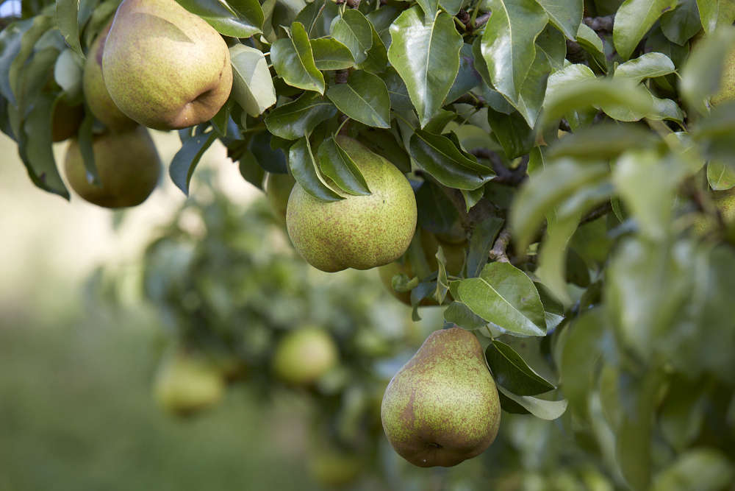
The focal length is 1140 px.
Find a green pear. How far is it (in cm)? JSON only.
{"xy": [442, 403], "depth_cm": 74.1}
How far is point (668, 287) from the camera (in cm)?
52.7
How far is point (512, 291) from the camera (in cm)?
75.6
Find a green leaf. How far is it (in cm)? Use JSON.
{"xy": [425, 58], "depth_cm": 73.7}
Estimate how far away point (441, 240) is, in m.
0.948
